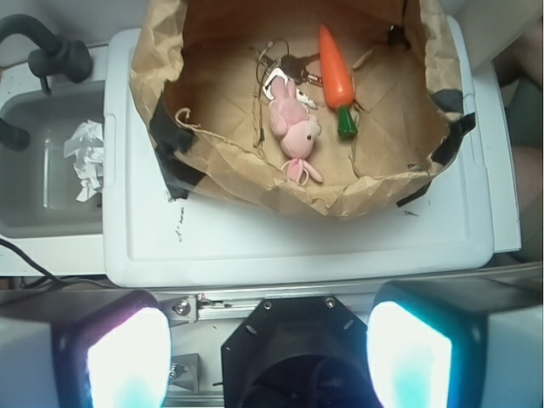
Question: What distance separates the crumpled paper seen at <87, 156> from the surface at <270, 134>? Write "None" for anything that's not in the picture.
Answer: 218 millimetres

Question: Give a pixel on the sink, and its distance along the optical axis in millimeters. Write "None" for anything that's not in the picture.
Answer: <42, 212>, 338 millimetres

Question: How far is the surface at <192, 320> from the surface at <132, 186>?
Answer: 153 millimetres

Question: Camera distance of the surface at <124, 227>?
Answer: 292 millimetres

